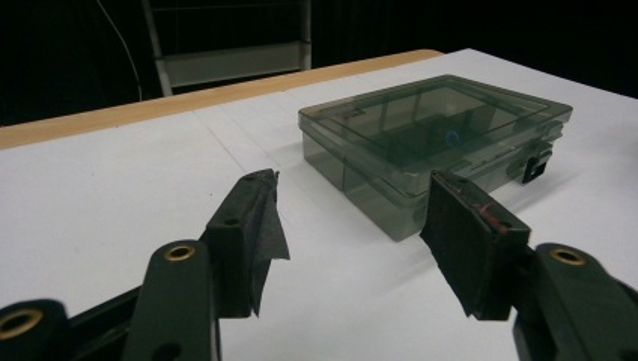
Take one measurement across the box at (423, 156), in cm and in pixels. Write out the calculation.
True size ≈ 20.3 cm
Edges: (328, 179), (565, 122)
Size in pixels = √((565 - 328)² + (179 - 122)²) = 244 px
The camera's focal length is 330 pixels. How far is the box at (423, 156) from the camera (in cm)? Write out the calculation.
Depth = focal length · true size / size in pixels = 330 · 20.3 / 244 = 27.5 cm
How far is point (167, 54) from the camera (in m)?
1.506
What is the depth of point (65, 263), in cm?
19.8
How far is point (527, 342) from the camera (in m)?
0.065
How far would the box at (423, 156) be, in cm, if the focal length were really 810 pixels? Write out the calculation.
Depth = focal length · true size / size in pixels = 810 · 20.3 / 244 = 67.4 cm
